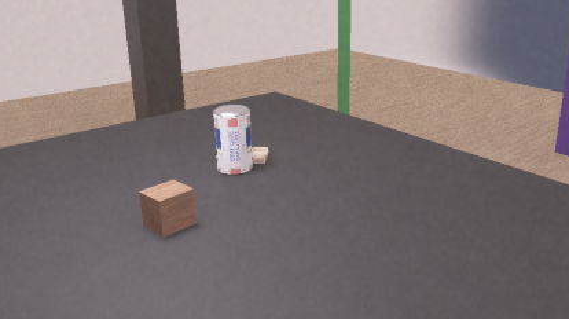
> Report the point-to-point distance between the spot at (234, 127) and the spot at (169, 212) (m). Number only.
0.23
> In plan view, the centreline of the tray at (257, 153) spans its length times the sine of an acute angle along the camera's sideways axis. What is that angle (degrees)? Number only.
6
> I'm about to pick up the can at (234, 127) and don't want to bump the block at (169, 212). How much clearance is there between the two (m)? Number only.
0.16
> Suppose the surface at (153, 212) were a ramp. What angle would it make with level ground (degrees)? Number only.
90
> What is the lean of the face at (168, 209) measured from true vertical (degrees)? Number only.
0
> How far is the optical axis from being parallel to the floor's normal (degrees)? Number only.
68
